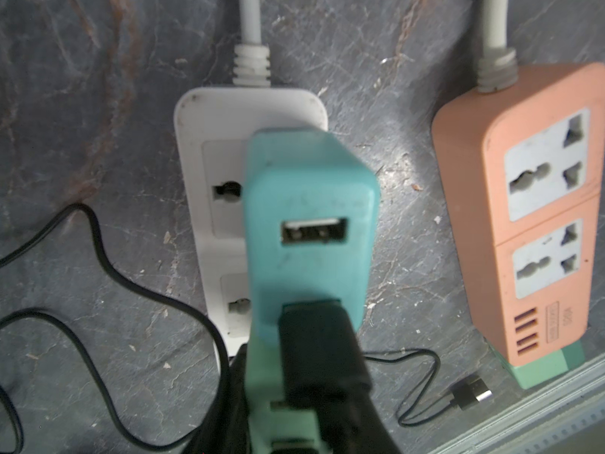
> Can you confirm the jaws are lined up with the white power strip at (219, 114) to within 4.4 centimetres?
No
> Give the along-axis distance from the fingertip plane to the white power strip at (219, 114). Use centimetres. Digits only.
3.8
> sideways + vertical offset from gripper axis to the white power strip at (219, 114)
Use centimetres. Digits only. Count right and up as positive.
[-2.7, 7.8]
